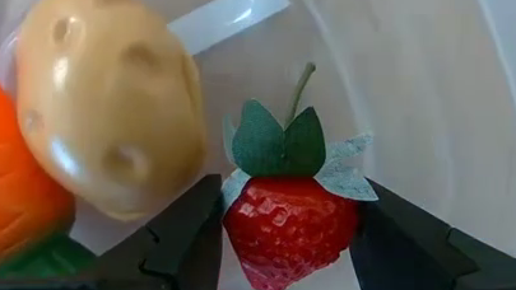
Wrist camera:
Operator: Suppose you stand behind the camera facing the same way. Which shoulder, right or left, is the tan potato closer to?
Robot: Left
Operator: If the red strawberry at (292, 221) were nudged slightly to the right in the image, would the gap between it and the tan potato in the photo shrink?
Robot: No
Operator: If the photo were a map with north at the top, would the red strawberry at (292, 221) be north of the tan potato?
Robot: No
